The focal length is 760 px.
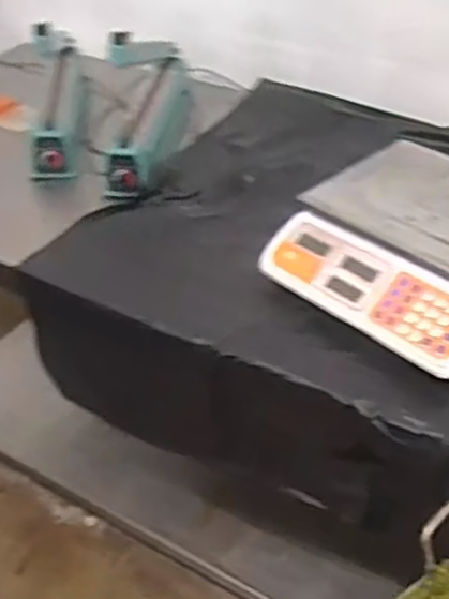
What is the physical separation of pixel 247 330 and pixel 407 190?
11.70 inches

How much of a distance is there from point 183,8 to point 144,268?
0.730 m

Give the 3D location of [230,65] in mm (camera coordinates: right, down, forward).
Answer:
(13, -481, 1589)

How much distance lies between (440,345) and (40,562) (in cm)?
119.6

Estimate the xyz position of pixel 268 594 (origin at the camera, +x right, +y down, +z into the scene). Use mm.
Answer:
(89, 596, 1498)

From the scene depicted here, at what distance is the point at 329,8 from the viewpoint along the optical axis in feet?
4.745

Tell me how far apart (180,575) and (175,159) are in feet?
2.938

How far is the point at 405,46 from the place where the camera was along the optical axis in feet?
4.603

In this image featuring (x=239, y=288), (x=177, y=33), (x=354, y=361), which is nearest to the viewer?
(x=354, y=361)

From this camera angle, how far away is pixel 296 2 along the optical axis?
147.0 cm

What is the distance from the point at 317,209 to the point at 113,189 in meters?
0.405

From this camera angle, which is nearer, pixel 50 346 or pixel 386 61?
pixel 50 346

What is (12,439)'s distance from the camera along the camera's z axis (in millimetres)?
1813

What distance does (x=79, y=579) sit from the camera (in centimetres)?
169.1

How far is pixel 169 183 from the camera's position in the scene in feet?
4.406

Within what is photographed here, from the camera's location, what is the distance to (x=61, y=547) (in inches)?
68.12

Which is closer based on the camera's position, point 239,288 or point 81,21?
point 239,288

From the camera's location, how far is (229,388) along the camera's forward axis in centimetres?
111.7

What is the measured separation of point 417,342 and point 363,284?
0.352 feet

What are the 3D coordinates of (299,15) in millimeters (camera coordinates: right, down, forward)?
(143, -542, 1481)

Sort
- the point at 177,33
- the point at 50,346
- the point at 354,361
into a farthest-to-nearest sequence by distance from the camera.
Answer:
the point at 177,33
the point at 50,346
the point at 354,361

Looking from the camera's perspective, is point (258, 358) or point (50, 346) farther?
point (50, 346)

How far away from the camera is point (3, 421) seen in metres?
1.836
